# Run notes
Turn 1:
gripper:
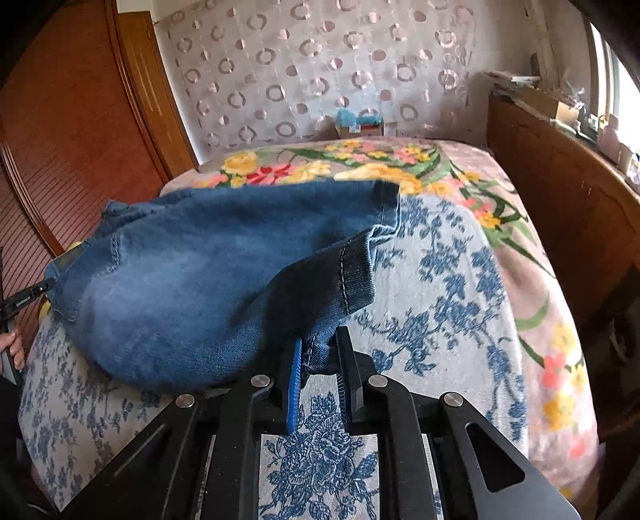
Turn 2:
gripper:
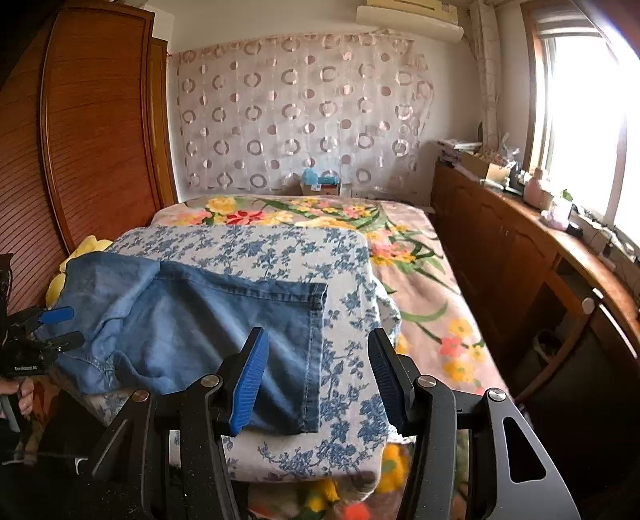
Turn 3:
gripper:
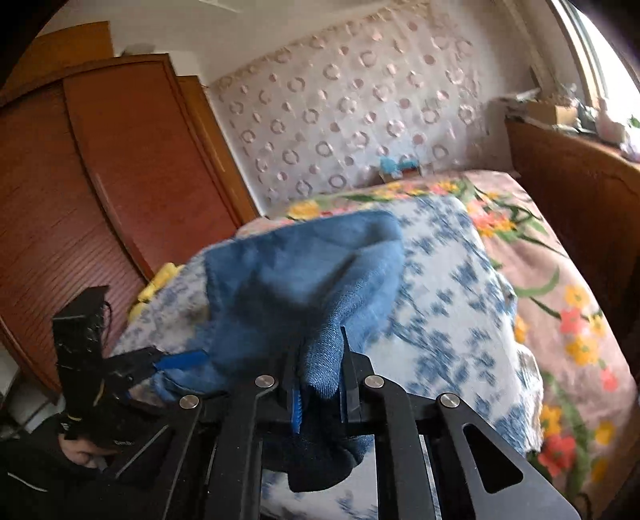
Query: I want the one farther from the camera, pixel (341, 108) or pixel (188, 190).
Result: pixel (341, 108)
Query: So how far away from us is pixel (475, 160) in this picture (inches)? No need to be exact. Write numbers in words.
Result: fifty-eight inches
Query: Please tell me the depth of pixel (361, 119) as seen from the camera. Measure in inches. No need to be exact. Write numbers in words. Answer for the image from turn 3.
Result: sixty inches
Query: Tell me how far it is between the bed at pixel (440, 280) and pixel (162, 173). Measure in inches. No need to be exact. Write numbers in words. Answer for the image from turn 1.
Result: fifty-two inches
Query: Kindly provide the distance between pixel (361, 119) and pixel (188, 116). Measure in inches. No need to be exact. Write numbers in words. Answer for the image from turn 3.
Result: forty-seven inches
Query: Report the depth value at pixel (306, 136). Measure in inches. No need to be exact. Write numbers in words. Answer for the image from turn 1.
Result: sixty-seven inches
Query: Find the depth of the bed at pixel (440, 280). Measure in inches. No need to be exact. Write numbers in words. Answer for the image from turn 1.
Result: eight inches
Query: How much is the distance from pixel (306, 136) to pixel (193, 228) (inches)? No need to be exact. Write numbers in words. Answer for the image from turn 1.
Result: seventy-one inches
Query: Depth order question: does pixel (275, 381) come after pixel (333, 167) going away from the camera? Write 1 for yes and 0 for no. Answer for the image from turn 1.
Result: 0
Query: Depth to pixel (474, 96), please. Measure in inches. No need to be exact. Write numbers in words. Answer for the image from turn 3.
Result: forty-six inches
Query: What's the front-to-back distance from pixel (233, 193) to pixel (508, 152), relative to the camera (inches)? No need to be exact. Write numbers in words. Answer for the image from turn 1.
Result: thirty-six inches
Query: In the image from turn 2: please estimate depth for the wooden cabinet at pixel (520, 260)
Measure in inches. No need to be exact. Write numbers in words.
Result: forty inches
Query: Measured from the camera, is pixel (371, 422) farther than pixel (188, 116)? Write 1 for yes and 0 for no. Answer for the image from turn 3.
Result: 0
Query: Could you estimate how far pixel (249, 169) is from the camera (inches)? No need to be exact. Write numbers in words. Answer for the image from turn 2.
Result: eighty-one inches
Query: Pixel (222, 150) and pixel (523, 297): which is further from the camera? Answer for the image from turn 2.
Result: pixel (222, 150)
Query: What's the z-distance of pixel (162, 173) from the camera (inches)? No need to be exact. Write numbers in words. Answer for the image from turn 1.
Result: thirty-nine inches
